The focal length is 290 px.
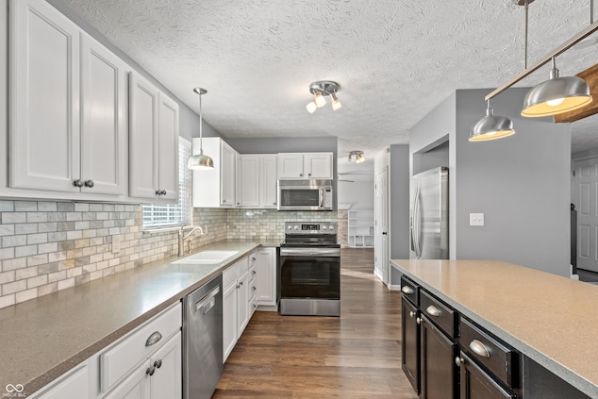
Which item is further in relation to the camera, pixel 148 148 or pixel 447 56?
pixel 447 56

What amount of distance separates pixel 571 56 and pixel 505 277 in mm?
1756

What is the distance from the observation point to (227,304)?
249 cm

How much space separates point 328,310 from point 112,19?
11.6 feet

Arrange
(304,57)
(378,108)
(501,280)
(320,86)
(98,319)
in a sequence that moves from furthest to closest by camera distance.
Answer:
1. (378,108)
2. (320,86)
3. (304,57)
4. (501,280)
5. (98,319)

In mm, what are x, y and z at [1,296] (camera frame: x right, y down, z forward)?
(-1278, 417, 1241)

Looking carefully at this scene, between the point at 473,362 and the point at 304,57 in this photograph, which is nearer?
the point at 473,362

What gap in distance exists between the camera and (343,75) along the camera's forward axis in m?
2.43

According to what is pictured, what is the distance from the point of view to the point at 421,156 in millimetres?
3941

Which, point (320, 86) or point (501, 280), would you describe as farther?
point (320, 86)

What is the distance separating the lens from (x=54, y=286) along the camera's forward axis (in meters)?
1.50

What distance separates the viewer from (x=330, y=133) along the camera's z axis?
169 inches

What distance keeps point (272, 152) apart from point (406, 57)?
2693mm

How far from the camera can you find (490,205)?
2726mm

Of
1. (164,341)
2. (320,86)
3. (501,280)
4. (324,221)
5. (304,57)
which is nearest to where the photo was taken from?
(164,341)

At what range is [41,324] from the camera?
43.0 inches

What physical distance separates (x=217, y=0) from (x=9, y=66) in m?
1.00

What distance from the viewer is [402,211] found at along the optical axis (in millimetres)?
5045

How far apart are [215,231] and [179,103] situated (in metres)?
1.74

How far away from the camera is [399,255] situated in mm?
5035

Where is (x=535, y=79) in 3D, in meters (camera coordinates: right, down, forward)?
(2.06, -1.05, 2.53)

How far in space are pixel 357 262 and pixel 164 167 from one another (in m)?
6.16

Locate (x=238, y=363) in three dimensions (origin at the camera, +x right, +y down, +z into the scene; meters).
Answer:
(-0.54, 1.45, 2.56)
